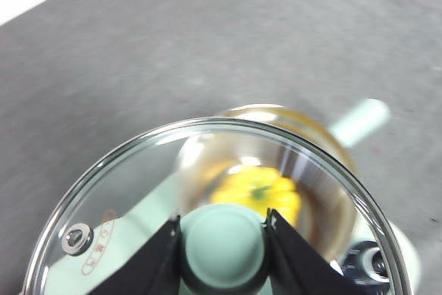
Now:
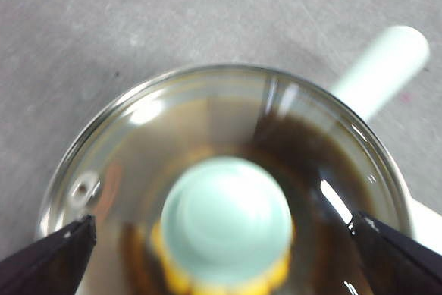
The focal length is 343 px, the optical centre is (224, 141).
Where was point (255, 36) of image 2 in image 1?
[280, 92]
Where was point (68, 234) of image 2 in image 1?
on the gripper
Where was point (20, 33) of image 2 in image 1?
[120, 62]
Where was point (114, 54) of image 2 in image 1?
[183, 87]
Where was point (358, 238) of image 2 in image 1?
on the gripper
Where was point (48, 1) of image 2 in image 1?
[143, 44]
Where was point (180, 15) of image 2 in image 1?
[232, 70]
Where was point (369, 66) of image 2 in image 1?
[353, 118]
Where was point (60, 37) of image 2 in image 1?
[148, 70]
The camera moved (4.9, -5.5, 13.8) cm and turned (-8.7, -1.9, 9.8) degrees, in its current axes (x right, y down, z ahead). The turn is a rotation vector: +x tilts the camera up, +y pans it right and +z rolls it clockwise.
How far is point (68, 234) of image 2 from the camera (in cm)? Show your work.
Same point in image 1: it moves with the camera, so can't triangulate
Depth by eye ~ 10.5 cm
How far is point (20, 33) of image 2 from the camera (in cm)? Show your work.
Same point in image 1: (120, 62)
Lens distortion: small
Without the rotation = (120, 62) rotated by (8.7, 1.9, -9.8) degrees = (111, 25)
Parallax in x = 111 - 20 = 91 px
Pixels from centre = 111 - 224 = -113 px
Depth = (focal length * move right - pixels from centre * move ahead) / parallax = (343 * 4.9 - (-113) * 13.8) / 91 = (1680.7 - (-1559.4)) / 91 = 3240.1 / 91 = 35.6 cm
